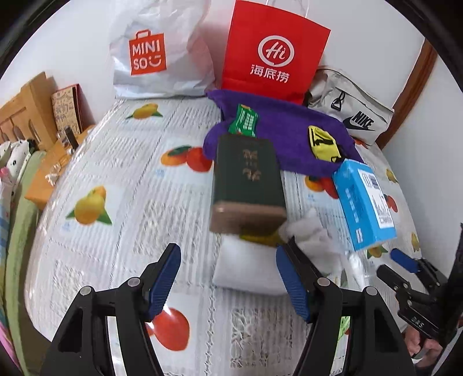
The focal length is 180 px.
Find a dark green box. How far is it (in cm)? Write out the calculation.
Position in the image: (246, 179)
Endpoints: (213, 184), (283, 189)
Span in the image = sqrt((283 - 213)^2 + (189 - 184)^2) = 70 px
Actual span ≈ 7.8 cm
Distance = focal length * actual span / span in the image = 180 * 7.8 / 70 = 20.1 cm
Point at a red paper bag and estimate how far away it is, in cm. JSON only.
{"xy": [272, 54], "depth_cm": 29.9}
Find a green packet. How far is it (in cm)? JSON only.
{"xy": [243, 123], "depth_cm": 32.4}
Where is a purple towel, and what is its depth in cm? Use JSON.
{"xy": [289, 135], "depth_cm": 35.1}
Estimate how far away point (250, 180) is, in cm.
19.0
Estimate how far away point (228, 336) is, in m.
0.15
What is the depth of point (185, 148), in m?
0.28
